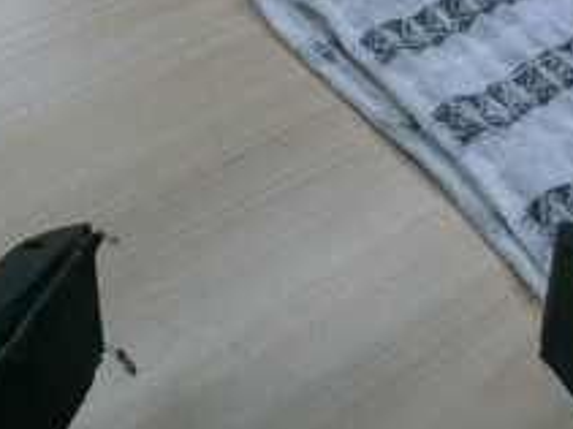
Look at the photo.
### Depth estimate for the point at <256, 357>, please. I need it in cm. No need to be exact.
13 centimeters.

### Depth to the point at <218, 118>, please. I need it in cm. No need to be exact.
16 centimeters.

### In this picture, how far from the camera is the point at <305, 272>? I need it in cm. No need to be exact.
14 centimeters.

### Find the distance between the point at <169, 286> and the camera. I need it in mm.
135 millimeters.

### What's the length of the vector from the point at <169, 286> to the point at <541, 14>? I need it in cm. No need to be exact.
14 centimeters.

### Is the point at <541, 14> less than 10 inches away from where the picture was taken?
Yes.

